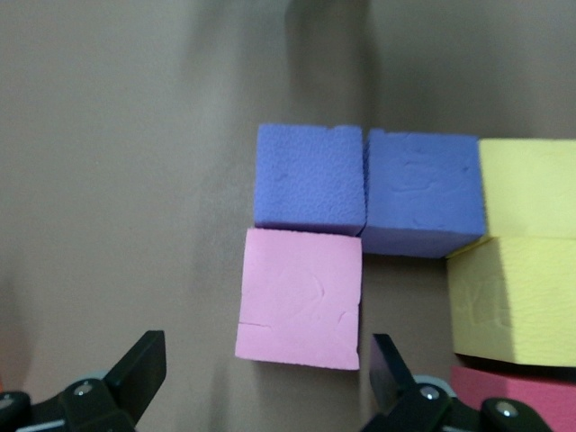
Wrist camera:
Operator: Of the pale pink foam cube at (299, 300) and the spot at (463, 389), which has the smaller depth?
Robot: the pale pink foam cube at (299, 300)
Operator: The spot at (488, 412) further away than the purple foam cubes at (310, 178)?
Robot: no
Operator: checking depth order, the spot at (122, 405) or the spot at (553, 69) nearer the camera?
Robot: the spot at (122, 405)
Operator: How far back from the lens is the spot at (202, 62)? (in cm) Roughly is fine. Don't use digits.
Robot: twenty-nine centimetres
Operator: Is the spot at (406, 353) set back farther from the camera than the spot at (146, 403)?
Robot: yes
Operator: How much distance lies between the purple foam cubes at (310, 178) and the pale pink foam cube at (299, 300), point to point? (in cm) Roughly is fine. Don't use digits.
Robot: six centimetres
